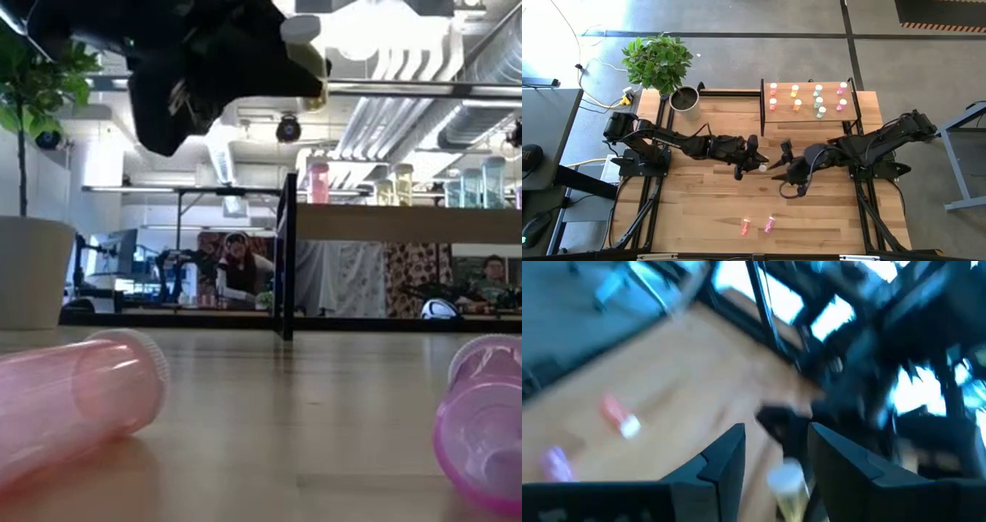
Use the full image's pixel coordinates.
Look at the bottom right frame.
In your own frame, how far and which ways do you need to move to touch the bottle seen at <787, 487> in mm?
9 mm right / 61 mm down / 31 mm forward.

